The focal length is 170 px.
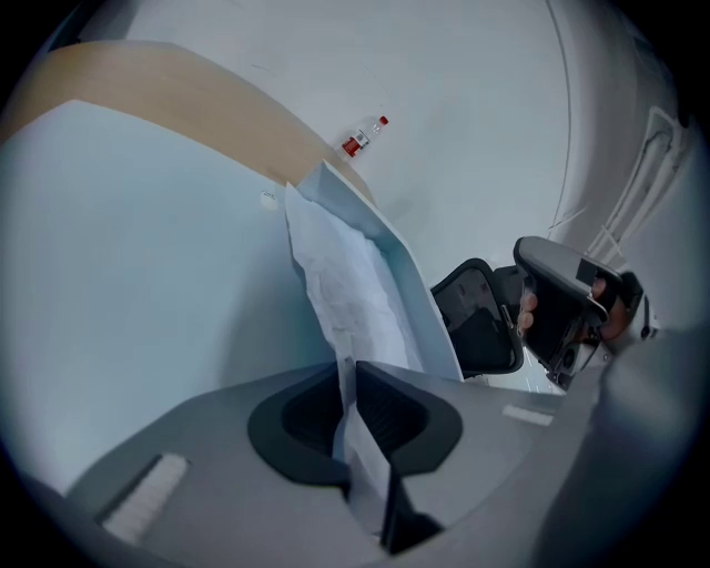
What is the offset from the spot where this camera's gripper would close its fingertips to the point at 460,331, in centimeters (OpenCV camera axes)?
(49.1, 17.3, 56.7)

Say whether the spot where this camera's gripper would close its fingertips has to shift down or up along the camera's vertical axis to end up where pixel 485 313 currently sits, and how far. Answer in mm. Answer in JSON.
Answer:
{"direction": "down", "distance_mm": 75}

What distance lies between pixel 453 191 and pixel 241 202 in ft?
3.36

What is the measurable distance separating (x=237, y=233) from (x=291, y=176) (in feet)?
0.53

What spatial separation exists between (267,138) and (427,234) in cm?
105.7

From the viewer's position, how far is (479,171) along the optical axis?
674mm

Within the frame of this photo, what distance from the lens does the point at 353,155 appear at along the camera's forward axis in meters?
0.56

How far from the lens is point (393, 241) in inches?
9.71

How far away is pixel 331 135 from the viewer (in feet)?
1.72

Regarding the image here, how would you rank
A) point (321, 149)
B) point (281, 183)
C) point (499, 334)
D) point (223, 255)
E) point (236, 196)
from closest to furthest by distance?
point (223, 255) < point (236, 196) < point (281, 183) < point (321, 149) < point (499, 334)

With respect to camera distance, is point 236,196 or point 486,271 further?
point 486,271

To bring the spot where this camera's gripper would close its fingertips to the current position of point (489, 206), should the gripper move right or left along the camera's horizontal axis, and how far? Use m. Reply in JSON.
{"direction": "right", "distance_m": 0.909}

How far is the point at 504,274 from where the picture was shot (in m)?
0.54

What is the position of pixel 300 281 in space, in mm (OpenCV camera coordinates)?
(-46, -1, 143)

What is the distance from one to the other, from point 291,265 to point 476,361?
84.2cm

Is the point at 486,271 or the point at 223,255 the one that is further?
the point at 486,271

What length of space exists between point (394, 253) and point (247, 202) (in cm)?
21.0

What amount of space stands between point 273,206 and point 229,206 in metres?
0.05

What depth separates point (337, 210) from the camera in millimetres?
191

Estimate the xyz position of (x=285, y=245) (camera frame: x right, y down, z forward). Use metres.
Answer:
(-0.063, -0.034, 0.148)

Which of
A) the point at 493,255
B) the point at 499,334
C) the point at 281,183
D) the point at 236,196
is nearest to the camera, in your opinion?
the point at 236,196

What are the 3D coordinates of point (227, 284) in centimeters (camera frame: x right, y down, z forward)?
(-8.0, 0.2, 9.3)

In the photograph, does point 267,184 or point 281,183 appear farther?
point 281,183

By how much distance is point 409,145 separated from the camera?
57.9cm

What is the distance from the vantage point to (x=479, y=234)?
1100mm

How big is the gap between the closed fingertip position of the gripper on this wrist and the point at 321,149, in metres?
0.57

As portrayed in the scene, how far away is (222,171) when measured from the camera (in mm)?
118
